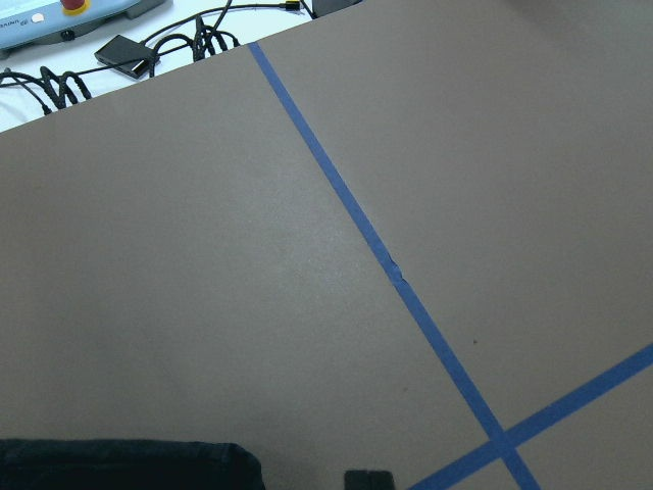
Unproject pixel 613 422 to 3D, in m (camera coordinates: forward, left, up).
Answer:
(0.275, -0.167, -0.104)

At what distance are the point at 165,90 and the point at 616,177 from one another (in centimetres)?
38.4

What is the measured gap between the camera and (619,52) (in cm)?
42.7

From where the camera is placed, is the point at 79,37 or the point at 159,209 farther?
the point at 79,37

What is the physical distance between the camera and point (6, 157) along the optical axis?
39.5 centimetres

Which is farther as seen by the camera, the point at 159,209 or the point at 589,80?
the point at 589,80

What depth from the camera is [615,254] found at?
328 millimetres

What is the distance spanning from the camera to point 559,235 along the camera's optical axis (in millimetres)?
337

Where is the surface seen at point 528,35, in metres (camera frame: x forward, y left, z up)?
(0.444, -0.189, 0.196)

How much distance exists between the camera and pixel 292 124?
402 millimetres

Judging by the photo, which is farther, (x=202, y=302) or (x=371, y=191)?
(x=371, y=191)

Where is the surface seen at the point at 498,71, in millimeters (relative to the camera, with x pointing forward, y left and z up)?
(422, -153, 153)

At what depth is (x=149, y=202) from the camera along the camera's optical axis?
367 mm

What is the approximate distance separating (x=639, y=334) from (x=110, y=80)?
0.61m

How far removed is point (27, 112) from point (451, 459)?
23.70 inches

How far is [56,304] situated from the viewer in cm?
32.7

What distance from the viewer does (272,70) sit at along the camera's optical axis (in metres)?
0.43

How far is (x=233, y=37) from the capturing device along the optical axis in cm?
54.0

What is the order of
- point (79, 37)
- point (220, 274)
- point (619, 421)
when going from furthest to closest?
point (79, 37), point (220, 274), point (619, 421)

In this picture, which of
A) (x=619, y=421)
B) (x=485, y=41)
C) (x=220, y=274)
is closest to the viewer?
(x=619, y=421)

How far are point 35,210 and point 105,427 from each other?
0.18 meters

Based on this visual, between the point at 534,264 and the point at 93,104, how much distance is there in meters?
0.39

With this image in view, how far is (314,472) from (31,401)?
183 mm
